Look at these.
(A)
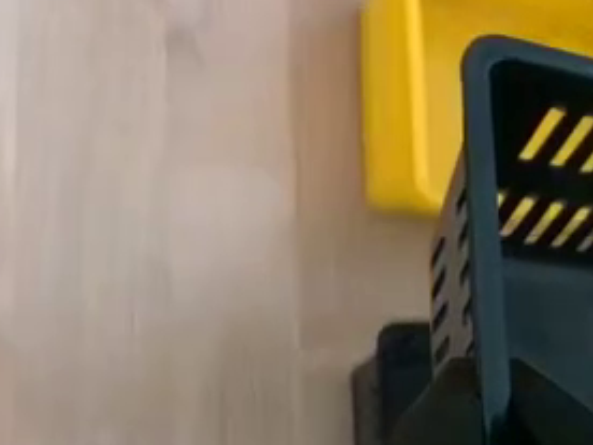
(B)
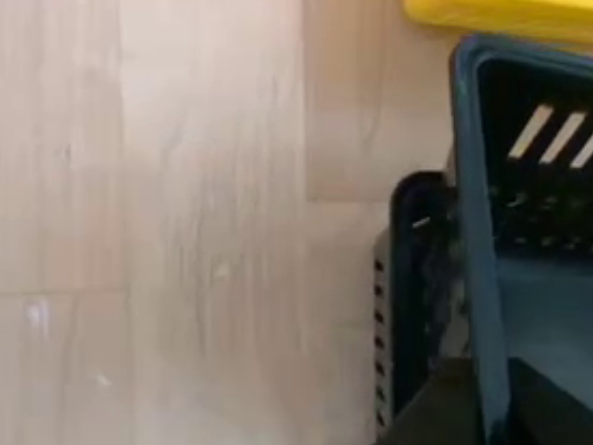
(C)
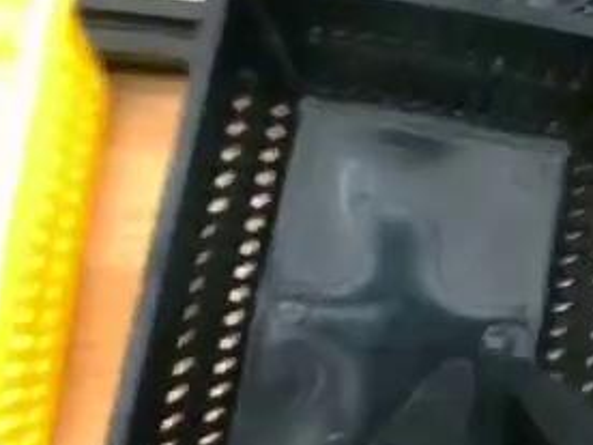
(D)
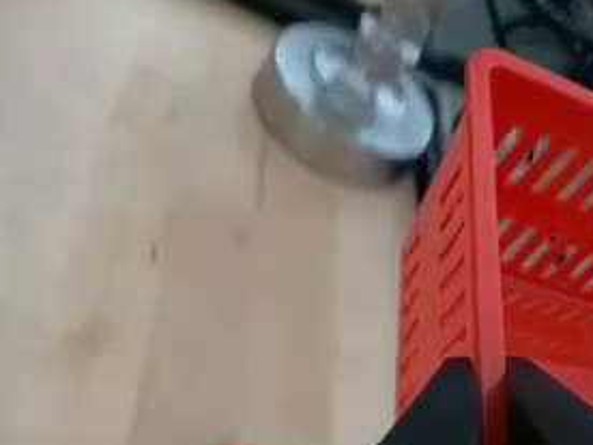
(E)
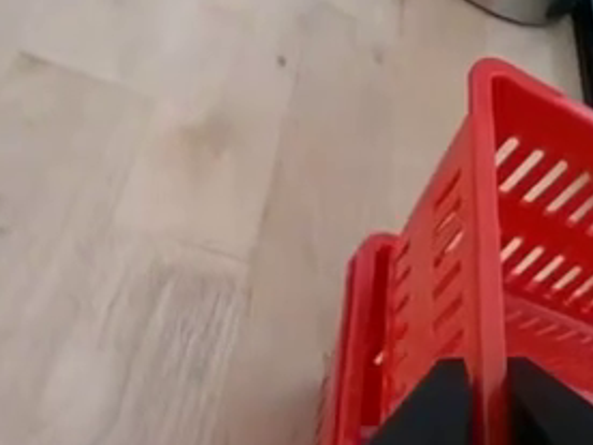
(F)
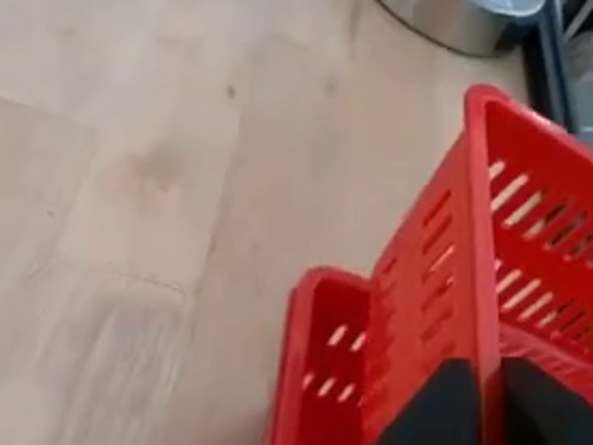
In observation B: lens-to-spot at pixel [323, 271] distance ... 0.196 m
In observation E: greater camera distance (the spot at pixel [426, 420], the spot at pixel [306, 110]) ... the spot at pixel [306, 110]
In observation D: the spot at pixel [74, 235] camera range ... 0.355 m
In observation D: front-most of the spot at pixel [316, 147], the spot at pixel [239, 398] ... the spot at pixel [239, 398]
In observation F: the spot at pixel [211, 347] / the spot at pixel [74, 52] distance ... 0.133 m
